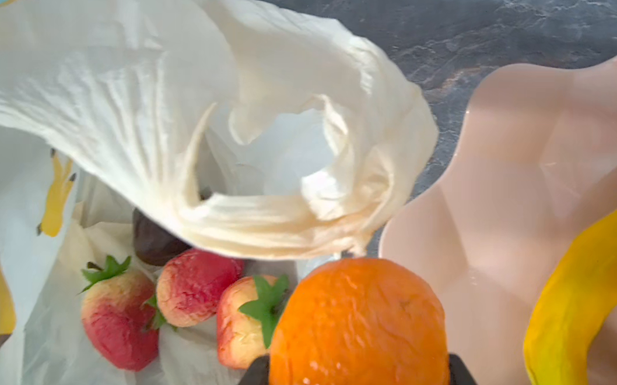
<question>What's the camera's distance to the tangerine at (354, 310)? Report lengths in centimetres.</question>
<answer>8 cm</answer>
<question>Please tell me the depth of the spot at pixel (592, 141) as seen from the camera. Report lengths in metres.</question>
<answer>0.20 m</answer>
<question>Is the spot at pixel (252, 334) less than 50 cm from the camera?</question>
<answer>yes</answer>
